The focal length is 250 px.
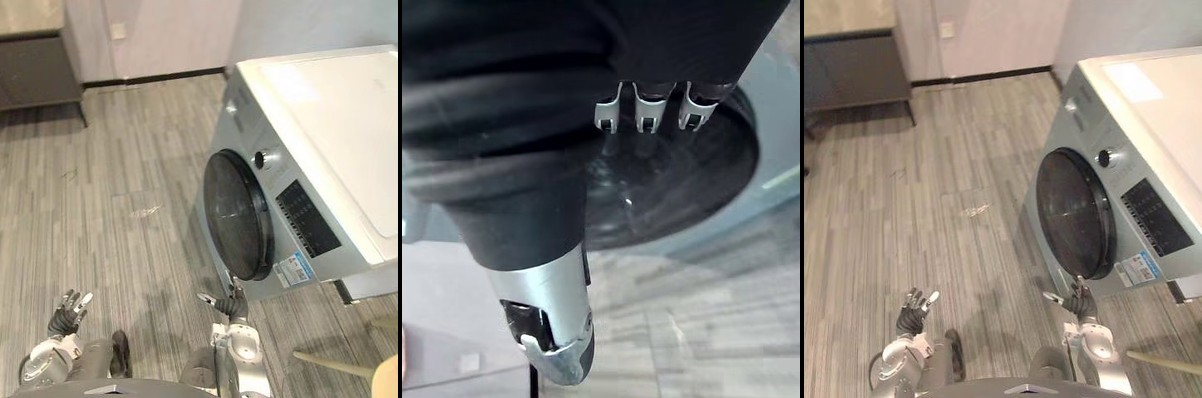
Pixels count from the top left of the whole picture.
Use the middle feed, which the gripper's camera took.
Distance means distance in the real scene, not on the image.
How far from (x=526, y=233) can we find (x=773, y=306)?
687mm

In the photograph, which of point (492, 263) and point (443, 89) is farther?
point (492, 263)

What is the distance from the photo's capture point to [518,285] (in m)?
0.069

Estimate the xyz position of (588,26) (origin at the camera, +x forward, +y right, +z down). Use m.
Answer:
(0.041, -0.002, -0.028)

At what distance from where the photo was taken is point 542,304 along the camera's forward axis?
0.074 m

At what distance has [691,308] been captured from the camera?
2.279 ft

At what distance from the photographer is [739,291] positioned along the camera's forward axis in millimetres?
616

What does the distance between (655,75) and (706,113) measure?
65 mm

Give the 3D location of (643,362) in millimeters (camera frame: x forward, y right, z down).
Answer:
(788, 138, 532)

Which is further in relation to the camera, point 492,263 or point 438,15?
point 492,263

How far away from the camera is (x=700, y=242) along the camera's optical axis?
713 millimetres

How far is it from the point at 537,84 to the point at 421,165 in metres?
0.029

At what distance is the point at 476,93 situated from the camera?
4.5 cm

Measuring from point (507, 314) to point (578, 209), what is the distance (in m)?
0.055

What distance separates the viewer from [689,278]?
0.718 metres

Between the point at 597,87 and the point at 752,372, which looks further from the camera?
the point at 752,372

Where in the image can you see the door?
(691,175)

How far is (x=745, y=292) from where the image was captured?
23.80 inches
